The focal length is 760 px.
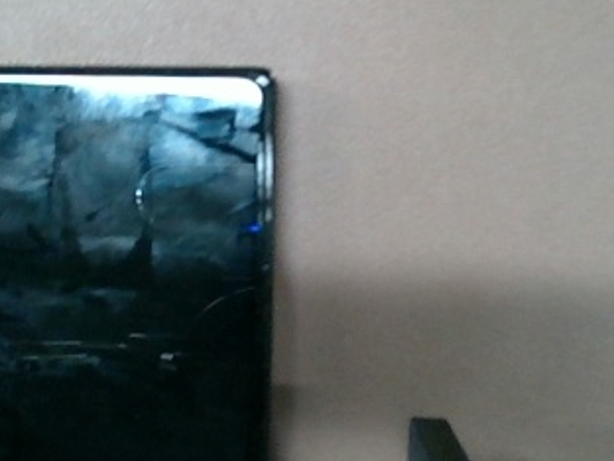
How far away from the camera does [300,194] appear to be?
17.9 centimetres

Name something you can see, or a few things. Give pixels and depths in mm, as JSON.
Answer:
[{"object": "long black slab phone", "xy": [113, 294], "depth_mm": 168}]

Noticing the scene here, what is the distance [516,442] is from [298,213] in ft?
0.239

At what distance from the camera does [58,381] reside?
0.169 meters

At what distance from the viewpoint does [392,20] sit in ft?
0.580

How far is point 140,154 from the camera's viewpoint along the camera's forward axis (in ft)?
0.548

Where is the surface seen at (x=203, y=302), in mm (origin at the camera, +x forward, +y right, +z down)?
(170, -23, 16)

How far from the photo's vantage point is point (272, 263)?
0.563ft

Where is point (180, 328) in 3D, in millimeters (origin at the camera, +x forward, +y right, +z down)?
(170, -28, 21)

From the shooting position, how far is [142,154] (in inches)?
6.58

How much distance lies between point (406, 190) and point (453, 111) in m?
0.021

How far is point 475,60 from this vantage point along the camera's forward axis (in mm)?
178

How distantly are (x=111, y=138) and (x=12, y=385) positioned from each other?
59 mm

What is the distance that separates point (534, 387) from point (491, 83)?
0.071 m

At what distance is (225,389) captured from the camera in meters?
0.171
